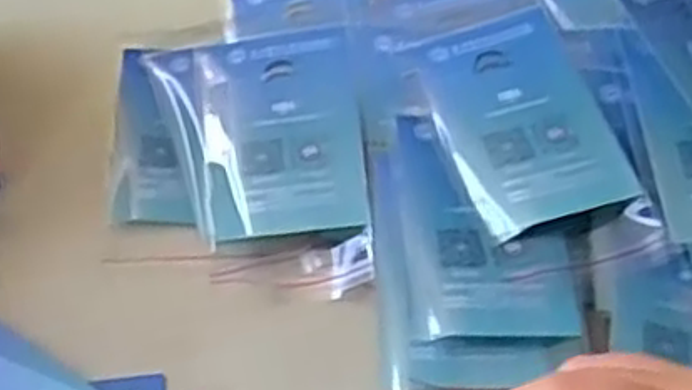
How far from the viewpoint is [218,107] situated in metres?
0.593

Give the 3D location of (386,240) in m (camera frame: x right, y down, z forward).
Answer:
(0.021, 0.023, 0.530)

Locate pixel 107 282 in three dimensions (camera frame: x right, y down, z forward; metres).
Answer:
(-0.123, 0.045, 0.533)

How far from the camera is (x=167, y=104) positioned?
60.4cm

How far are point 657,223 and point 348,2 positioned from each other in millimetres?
225

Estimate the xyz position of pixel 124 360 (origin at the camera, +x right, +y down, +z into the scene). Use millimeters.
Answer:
(-108, 81, 502)

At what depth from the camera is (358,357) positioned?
1.652 ft

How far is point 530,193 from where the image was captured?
0.532m

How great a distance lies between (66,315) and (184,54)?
0.185 m

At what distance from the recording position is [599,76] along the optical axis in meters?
0.572

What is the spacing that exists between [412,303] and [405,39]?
0.173 meters

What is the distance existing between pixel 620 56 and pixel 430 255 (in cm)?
16.0

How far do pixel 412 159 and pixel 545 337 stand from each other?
120 mm

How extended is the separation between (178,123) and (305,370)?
0.172 metres

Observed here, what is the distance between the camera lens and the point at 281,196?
55.4 cm

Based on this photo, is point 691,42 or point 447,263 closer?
point 447,263

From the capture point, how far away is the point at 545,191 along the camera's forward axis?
0.533 metres

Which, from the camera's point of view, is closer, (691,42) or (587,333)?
(587,333)

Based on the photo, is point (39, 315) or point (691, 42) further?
point (691, 42)

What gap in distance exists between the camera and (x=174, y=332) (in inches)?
20.24

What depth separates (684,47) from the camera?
0.567m
